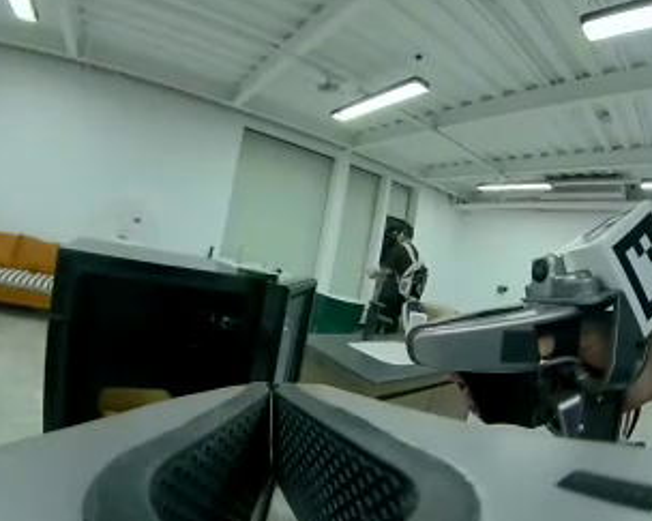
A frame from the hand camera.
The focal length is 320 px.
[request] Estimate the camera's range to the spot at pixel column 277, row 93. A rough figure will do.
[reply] 3.7 m
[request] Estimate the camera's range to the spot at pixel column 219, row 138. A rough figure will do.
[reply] 3.8 m
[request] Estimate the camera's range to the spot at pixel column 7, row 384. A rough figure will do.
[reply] 1.3 m
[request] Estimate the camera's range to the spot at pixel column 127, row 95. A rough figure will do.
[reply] 3.1 m
